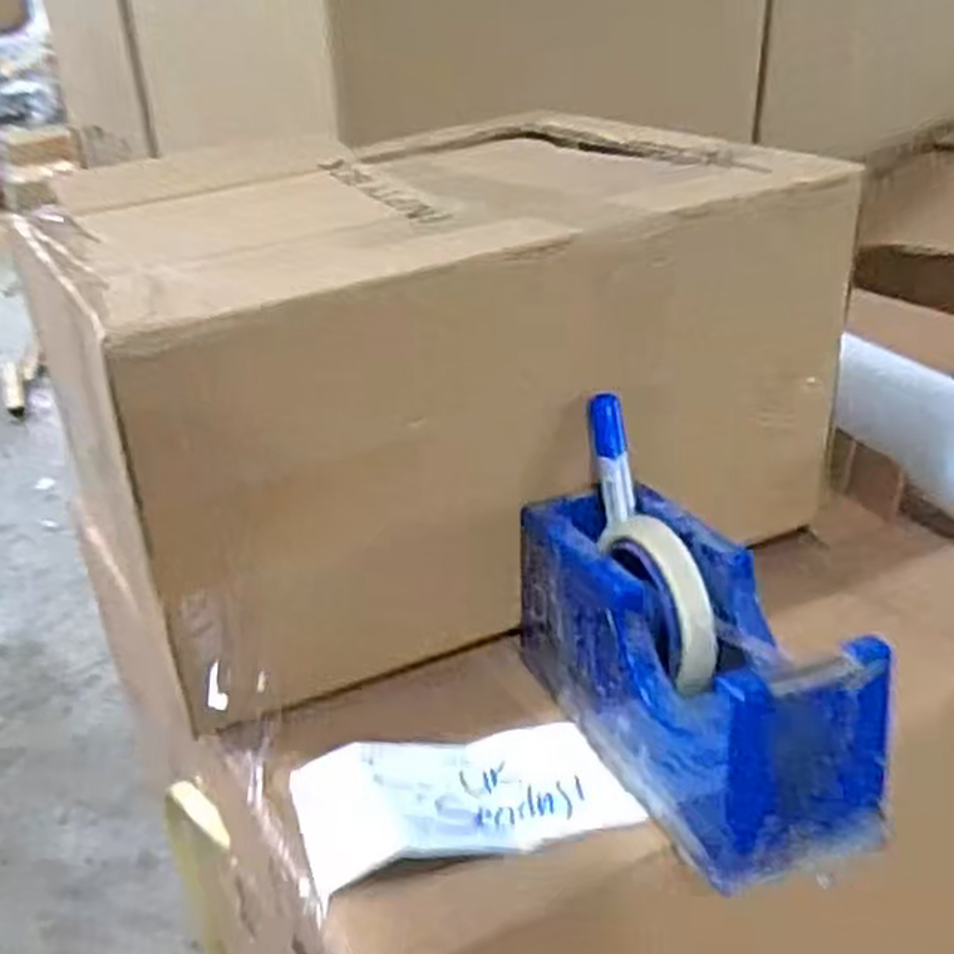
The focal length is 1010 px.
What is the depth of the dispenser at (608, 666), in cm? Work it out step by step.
Opposite edges: (556, 498), (858, 849)
True size ≈ 22.1 cm
Size in the image = √((858 - 556)² + (849 - 498)²) = 463 px
Depth = focal length × true size / size in the image = 1010 × 22.1 / 463 = 48.2 cm
